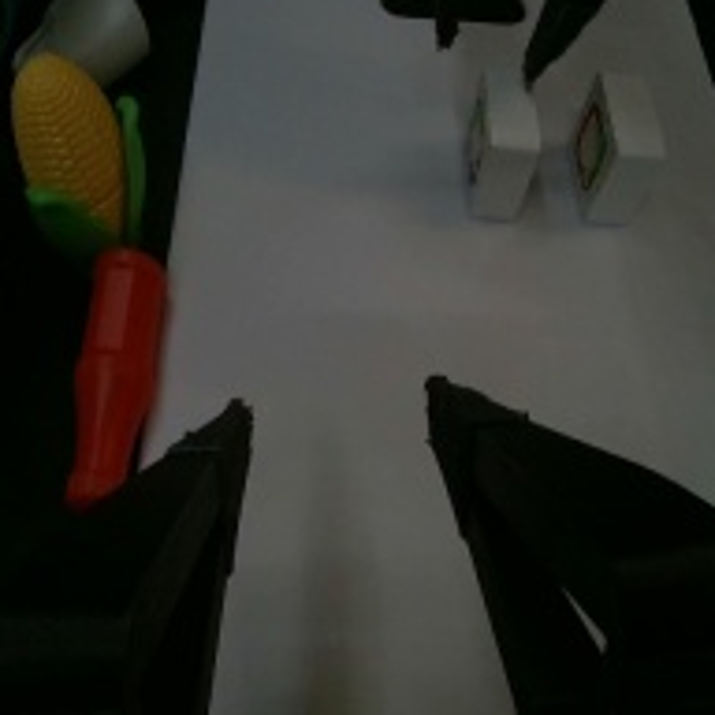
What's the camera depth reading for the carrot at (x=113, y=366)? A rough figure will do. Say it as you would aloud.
twenty-one centimetres

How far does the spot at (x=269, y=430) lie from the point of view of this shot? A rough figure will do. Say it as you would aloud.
twenty-three centimetres

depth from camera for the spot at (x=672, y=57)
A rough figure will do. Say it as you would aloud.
thirty-one centimetres

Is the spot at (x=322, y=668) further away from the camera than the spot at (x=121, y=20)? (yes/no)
no

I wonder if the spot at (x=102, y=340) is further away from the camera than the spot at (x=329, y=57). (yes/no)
no

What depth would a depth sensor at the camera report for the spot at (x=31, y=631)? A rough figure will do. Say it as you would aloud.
six centimetres

